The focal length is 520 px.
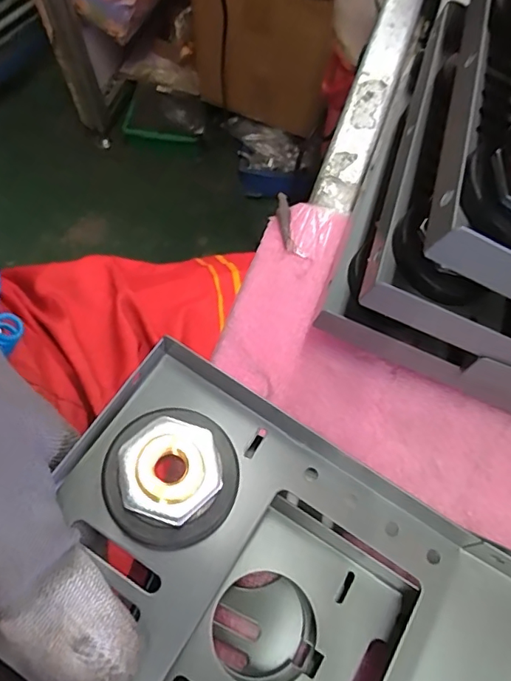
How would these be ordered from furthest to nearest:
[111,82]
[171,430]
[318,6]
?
[111,82], [318,6], [171,430]

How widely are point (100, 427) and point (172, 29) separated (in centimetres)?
122.7

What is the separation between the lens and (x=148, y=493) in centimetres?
13.7

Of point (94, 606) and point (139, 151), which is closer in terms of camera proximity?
point (94, 606)

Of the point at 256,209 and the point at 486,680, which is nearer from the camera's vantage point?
the point at 486,680

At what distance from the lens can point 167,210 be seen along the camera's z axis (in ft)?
4.25

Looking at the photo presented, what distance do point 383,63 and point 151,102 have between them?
101.6 cm

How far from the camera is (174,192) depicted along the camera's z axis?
126.1cm

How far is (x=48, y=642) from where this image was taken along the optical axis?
117 millimetres

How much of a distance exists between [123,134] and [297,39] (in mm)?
476

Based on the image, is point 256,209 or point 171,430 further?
point 256,209

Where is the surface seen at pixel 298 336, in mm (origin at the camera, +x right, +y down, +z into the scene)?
(18, -2, 216)

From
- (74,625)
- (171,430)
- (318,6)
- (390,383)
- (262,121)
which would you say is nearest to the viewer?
(74,625)

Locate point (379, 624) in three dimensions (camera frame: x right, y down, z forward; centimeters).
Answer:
(3.8, 8.7, 15.7)

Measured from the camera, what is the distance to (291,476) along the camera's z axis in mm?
157

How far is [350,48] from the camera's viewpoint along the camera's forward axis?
0.57m

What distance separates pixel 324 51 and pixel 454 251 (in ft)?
2.97

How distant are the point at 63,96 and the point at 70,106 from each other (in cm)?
2.5

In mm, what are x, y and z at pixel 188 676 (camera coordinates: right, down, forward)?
(-19, 96, 147)

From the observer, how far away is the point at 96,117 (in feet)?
3.89

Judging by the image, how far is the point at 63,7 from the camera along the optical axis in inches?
37.41

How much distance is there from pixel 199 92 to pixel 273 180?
0.879 feet

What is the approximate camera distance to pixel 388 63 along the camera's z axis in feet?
0.97
